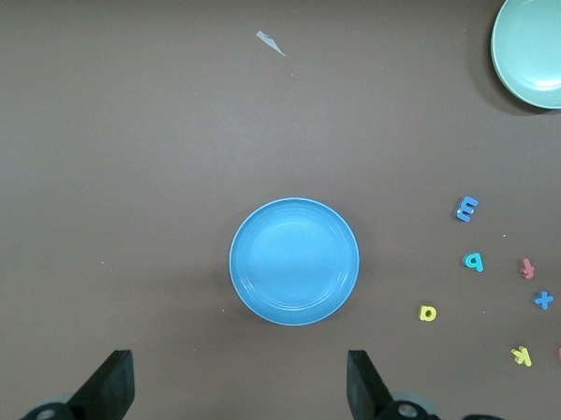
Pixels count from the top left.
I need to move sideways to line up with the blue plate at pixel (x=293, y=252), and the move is 0.055m to the right.
